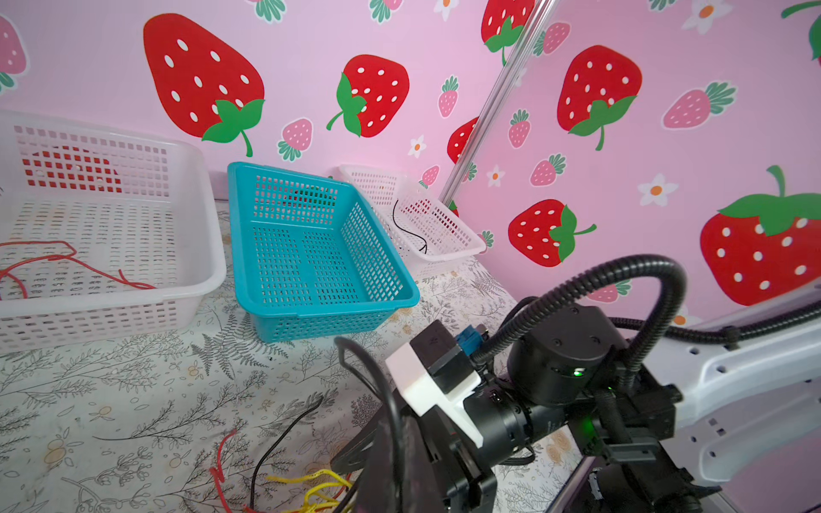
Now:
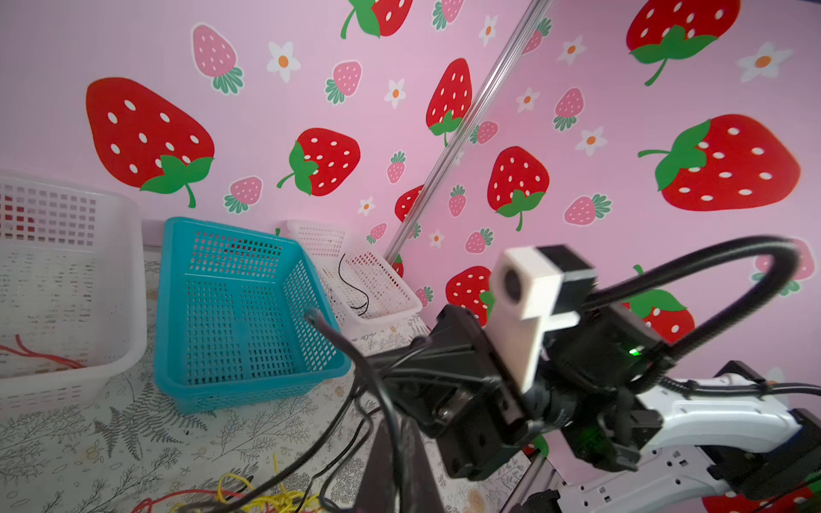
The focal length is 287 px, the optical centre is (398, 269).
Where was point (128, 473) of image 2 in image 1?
[225, 390]
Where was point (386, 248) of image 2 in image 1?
[439, 194]
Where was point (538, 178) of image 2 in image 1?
[626, 80]
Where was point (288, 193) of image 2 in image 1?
[338, 135]
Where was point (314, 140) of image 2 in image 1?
[361, 70]
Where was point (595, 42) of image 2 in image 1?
out of view
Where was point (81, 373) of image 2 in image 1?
[174, 291]
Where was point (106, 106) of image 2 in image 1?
[162, 48]
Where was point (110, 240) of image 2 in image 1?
[183, 188]
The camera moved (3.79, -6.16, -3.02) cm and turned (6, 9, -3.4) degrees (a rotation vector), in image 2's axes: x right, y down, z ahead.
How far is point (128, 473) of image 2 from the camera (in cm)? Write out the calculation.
In image 1: (225, 390)
Lens distortion: small, but non-square pixels can throw off triangulation
Depth ≈ 33.0 cm
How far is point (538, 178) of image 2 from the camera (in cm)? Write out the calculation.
In image 1: (626, 80)
Lens distortion: small, but non-square pixels can throw off triangulation
Depth ≈ 76.5 cm
